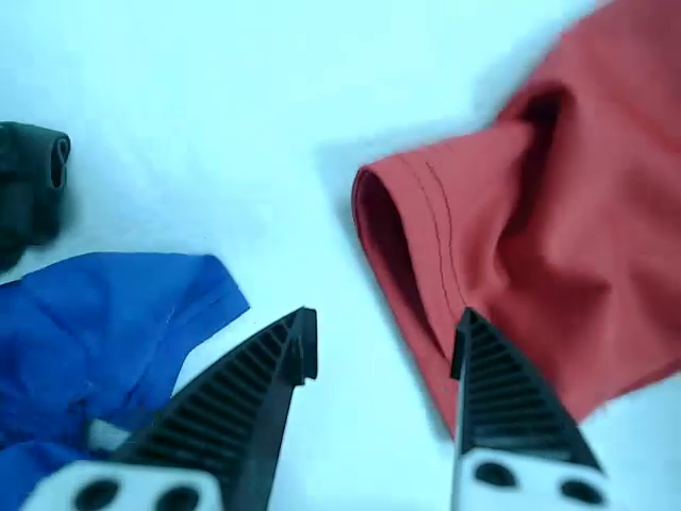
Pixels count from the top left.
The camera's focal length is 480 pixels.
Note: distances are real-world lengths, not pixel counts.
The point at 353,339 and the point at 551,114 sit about 12.5 centimetres from each other.
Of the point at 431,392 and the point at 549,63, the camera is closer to the point at 549,63.
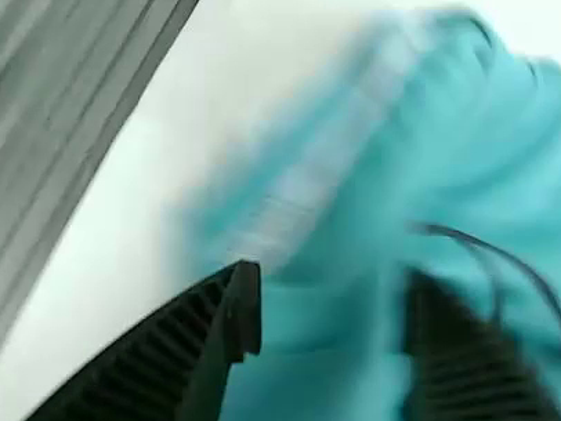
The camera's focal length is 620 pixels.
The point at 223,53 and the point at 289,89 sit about 5.7 centimetres from each other.
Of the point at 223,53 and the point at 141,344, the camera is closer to the point at 141,344.
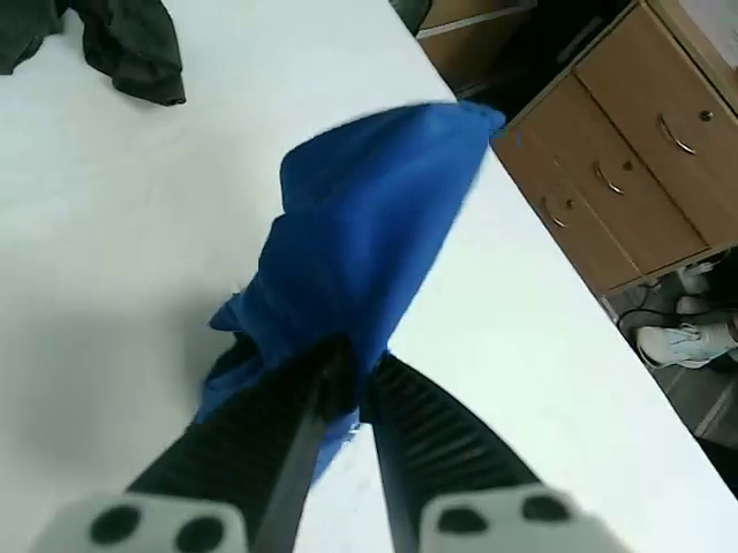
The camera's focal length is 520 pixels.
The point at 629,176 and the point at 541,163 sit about 25.1 centimetres from each other.
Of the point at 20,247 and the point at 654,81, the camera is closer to the point at 20,247.
